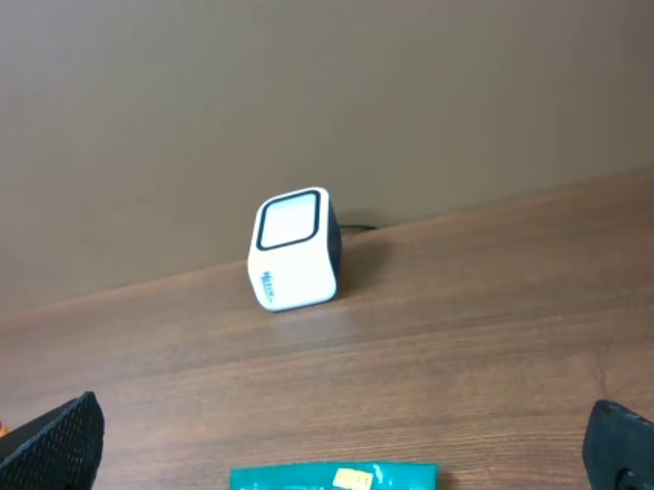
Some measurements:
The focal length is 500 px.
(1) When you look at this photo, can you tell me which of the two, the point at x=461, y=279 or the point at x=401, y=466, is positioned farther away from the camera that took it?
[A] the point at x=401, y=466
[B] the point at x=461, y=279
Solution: [B] the point at x=461, y=279
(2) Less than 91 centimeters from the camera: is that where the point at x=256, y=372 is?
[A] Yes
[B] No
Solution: [A] Yes
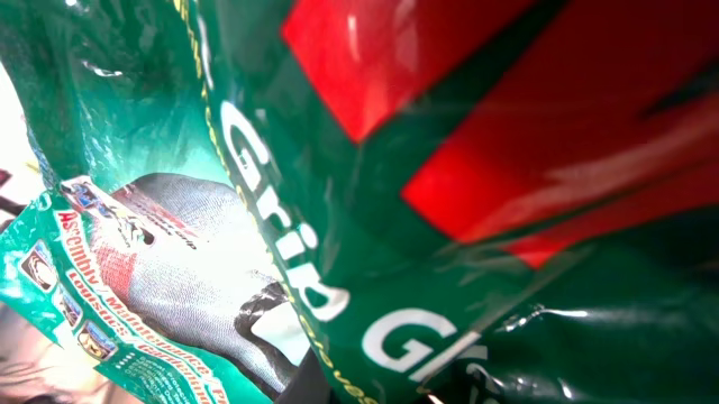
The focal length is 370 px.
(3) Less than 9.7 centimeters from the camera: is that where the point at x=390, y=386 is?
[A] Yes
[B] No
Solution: [A] Yes
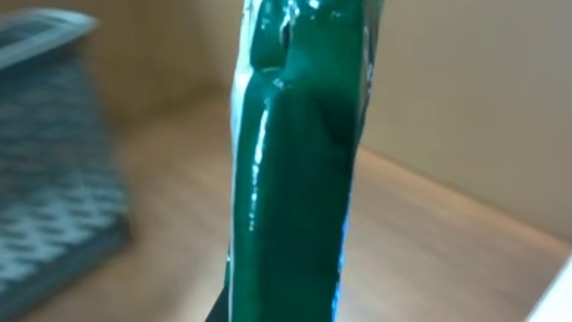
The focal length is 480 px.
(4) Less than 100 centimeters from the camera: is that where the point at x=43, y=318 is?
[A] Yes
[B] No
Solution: [A] Yes
